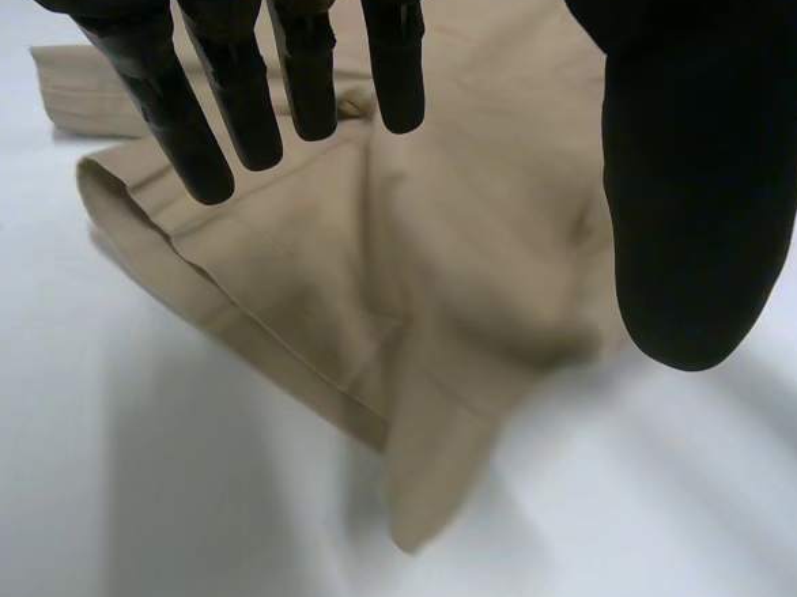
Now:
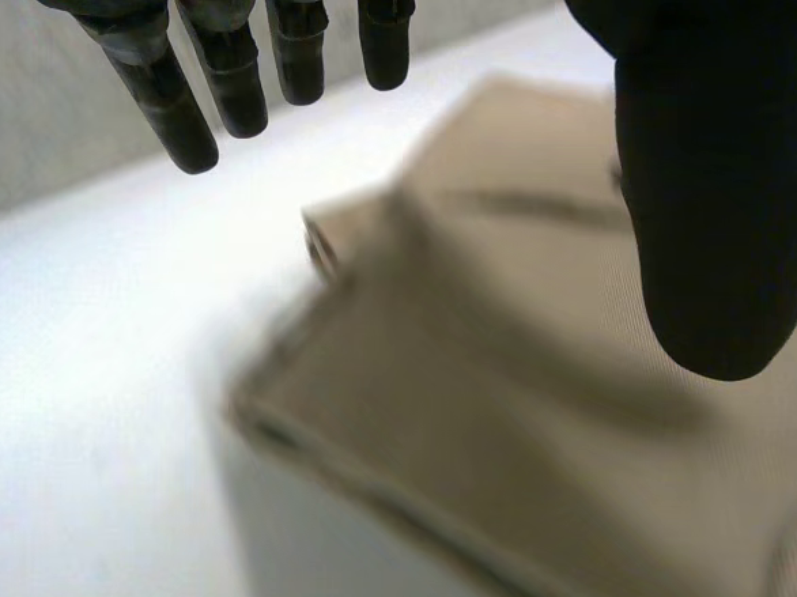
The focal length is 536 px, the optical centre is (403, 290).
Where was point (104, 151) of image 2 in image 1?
out of view
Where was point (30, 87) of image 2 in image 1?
out of view
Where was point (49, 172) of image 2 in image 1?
out of view
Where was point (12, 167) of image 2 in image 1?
out of view
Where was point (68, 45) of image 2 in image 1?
out of view
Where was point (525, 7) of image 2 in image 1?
out of view
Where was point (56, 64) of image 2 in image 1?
out of view
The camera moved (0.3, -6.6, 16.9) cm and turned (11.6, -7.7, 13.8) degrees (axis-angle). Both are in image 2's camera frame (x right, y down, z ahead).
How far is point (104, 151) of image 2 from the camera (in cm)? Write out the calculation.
In image 1: out of view, so can't triangulate
Depth: about 61.1 cm
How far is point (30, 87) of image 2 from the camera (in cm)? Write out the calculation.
In image 1: out of view, so can't triangulate
Depth: about 55.7 cm
